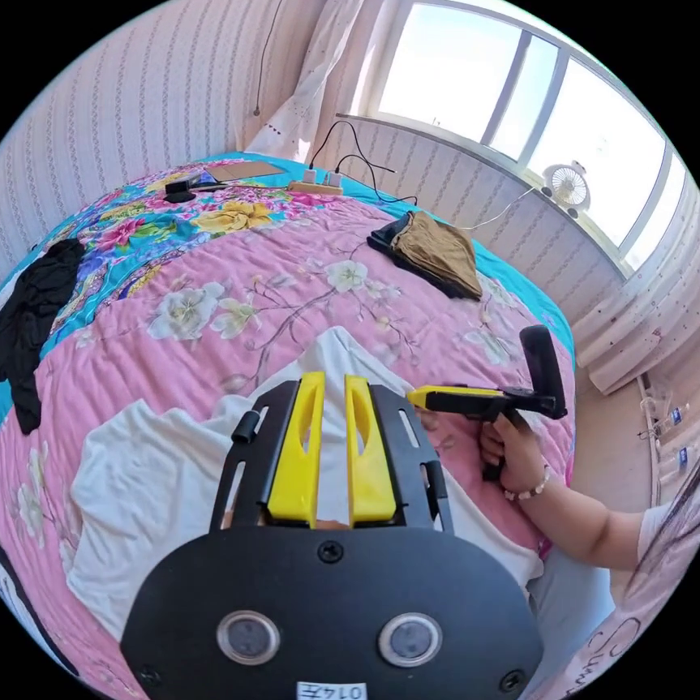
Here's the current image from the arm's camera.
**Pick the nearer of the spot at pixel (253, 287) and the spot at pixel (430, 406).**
the spot at pixel (430, 406)

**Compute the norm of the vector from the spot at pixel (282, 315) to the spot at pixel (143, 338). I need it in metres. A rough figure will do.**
about 0.20 m

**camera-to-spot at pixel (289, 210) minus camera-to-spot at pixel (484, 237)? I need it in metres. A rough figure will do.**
about -0.54 m

